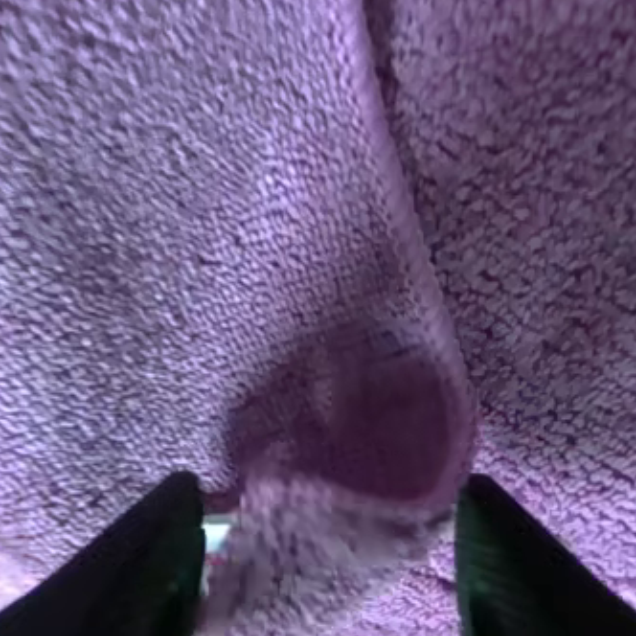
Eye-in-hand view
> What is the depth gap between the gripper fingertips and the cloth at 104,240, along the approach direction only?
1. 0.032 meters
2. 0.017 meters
1
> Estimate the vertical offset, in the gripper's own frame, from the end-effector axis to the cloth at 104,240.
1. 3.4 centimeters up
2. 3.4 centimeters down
1
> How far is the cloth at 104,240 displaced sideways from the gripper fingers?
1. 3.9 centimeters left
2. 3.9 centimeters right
1
